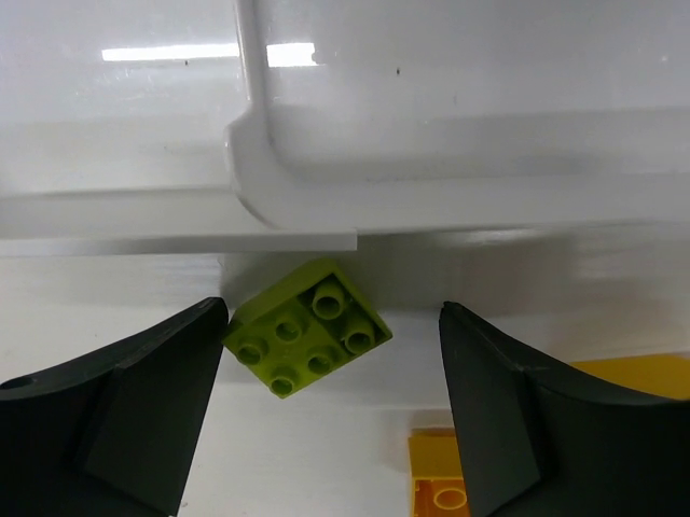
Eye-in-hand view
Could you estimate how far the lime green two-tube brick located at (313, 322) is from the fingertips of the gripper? 16 millimetres
